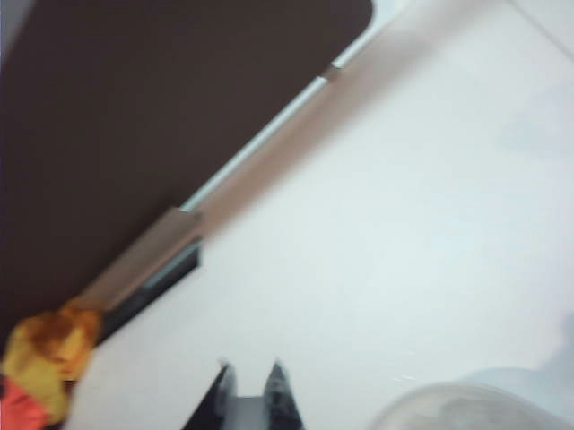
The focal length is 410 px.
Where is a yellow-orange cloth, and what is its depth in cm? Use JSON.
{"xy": [50, 344], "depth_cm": 83.4}
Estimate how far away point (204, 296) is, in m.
0.605
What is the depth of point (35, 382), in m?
0.770
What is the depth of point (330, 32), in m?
0.515
